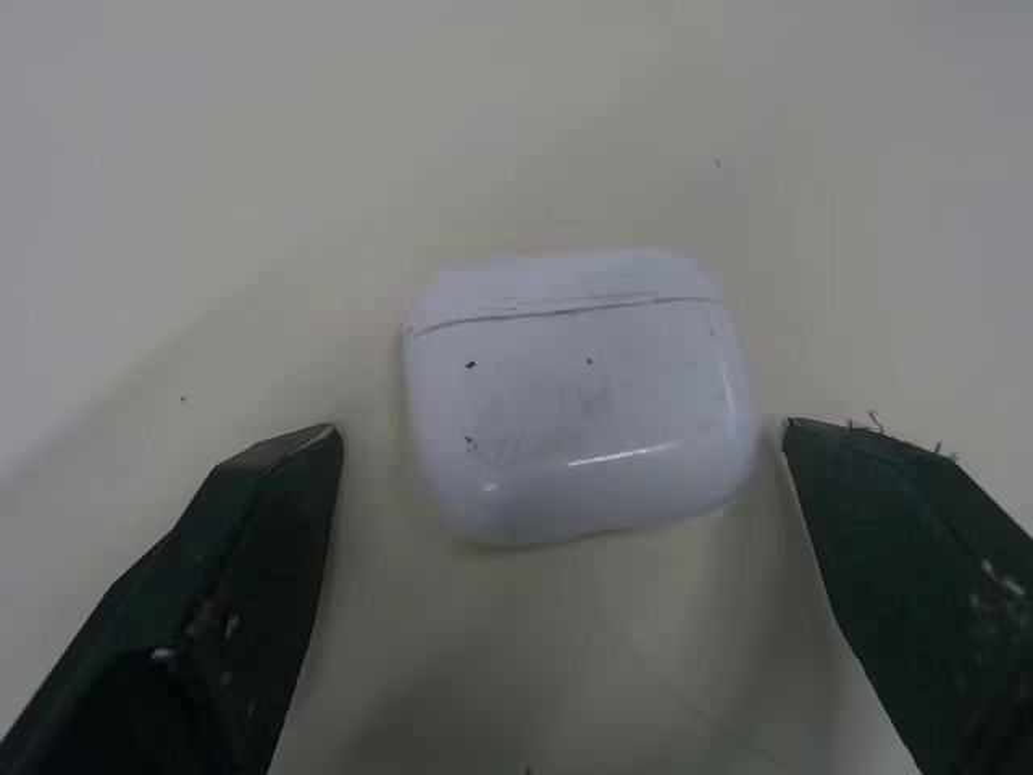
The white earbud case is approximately 1.9 inches in width.
